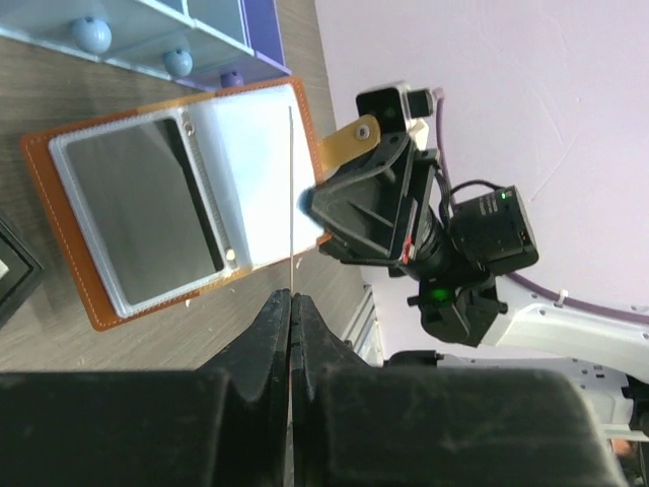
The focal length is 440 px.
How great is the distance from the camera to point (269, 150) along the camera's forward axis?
24.9 cm

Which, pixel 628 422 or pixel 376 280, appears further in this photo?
pixel 376 280

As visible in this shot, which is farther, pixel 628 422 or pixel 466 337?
pixel 628 422

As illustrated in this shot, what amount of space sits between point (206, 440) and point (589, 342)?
48.0 cm

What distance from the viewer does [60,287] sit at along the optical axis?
22.9cm

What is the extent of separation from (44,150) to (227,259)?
103mm

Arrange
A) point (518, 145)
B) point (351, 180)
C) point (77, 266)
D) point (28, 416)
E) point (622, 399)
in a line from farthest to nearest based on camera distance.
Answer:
point (518, 145)
point (622, 399)
point (351, 180)
point (77, 266)
point (28, 416)

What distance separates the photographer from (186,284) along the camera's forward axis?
22.8 centimetres

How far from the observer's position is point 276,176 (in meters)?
0.25

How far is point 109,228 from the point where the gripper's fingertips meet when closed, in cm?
11.0

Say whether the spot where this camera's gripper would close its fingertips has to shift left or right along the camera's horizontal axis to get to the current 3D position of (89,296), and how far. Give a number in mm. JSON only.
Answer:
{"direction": "left", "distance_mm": 102}

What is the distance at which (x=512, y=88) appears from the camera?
0.72 m

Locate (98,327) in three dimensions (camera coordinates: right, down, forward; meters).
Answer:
(-0.113, 0.042, 0.211)

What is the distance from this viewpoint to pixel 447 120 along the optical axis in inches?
29.60

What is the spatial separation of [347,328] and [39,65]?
1.880 feet

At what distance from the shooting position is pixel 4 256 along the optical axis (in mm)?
183

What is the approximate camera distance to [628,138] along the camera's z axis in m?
0.70

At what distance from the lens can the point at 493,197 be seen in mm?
376

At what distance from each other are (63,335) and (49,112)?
0.408ft

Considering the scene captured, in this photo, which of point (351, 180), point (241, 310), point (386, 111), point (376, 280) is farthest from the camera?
point (376, 280)

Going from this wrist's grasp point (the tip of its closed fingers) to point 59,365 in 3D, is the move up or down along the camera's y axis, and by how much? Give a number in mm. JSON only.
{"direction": "down", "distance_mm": 47}

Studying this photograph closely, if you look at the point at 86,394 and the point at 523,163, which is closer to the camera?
the point at 86,394

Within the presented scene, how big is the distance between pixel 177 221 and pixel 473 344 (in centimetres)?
32.5

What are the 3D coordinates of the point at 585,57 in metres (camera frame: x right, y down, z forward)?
(0.394, -0.282, 0.684)

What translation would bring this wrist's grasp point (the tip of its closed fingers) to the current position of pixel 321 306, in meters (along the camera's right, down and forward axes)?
(0.008, 0.070, 0.467)

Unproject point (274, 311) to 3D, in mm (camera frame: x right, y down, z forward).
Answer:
(-14, 18, 117)

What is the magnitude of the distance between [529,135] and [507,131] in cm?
3.5
